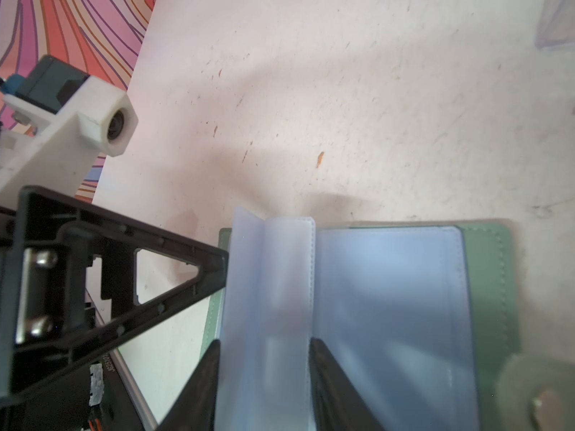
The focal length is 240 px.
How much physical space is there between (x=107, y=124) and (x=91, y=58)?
0.450 m

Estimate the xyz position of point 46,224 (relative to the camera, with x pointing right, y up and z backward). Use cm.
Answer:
(-9.3, -0.3, -8.4)

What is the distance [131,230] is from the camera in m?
0.101

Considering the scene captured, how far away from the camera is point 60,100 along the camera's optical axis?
119mm

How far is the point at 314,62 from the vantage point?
0.559 ft

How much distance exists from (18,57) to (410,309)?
609 mm

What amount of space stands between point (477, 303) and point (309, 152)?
10.7 centimetres

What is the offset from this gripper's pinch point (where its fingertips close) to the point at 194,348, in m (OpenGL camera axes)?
(-0.060, -0.044, -0.083)

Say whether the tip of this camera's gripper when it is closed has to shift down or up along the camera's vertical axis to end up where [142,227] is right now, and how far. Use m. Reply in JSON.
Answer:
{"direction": "up", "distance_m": 0.045}

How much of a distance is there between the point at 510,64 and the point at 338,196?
85 millimetres

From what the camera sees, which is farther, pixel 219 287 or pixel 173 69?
pixel 173 69

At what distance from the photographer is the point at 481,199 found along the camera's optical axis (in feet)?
0.341

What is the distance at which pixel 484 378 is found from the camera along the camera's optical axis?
9.2 centimetres

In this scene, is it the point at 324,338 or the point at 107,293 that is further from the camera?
the point at 107,293

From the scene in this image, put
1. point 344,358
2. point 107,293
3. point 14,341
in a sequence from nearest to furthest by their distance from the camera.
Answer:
point 14,341
point 344,358
point 107,293

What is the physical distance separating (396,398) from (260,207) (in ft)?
0.390

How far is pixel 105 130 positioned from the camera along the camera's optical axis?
0.129m

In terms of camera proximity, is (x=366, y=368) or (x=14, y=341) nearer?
(x=14, y=341)

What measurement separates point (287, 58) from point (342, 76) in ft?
0.187

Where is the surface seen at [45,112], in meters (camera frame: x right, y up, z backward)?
(-0.130, 0.052, -0.116)

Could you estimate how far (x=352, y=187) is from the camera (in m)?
0.135

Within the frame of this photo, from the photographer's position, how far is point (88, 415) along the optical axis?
0.222 meters

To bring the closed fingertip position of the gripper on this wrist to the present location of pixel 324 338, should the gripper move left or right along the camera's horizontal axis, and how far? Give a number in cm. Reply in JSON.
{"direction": "right", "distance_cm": 2.9}

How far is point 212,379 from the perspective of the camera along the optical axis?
0.072 m

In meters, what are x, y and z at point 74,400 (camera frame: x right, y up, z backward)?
(-0.207, -0.169, -0.213)

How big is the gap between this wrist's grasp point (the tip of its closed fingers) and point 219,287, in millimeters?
36

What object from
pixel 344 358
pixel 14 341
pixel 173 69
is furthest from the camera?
pixel 173 69
